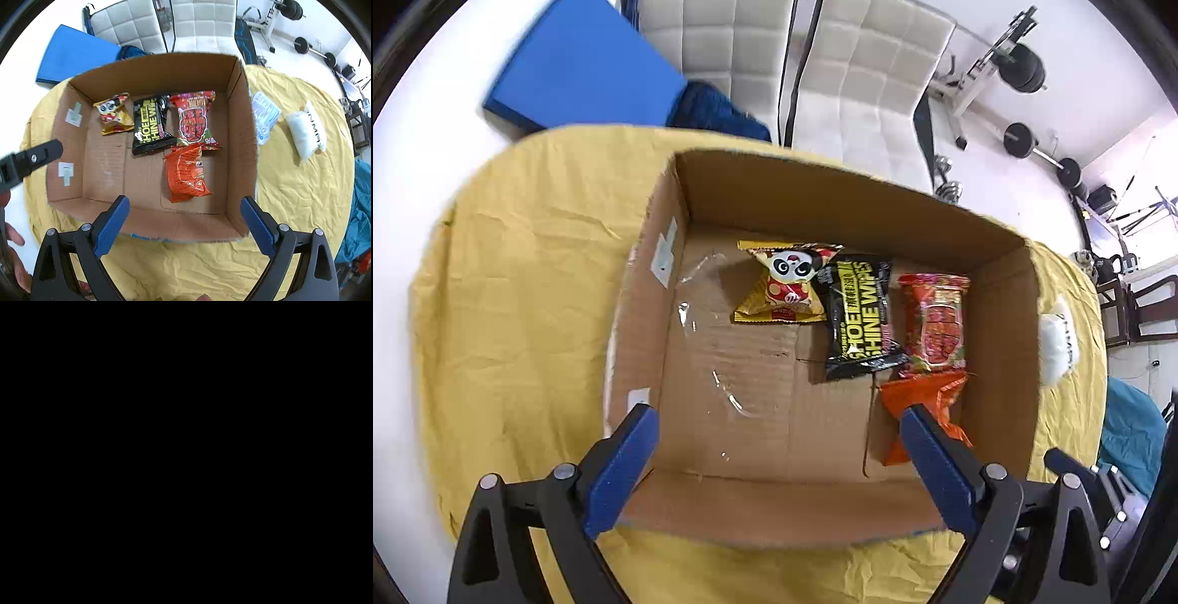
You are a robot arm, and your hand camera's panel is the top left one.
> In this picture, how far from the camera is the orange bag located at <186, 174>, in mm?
204 mm
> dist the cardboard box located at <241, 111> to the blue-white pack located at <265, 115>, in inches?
3.4 in
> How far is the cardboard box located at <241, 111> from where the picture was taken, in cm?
18.5 cm
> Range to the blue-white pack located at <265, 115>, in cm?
23.0 cm
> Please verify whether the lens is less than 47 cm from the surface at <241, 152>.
yes
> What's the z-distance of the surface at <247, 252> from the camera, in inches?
8.8 in
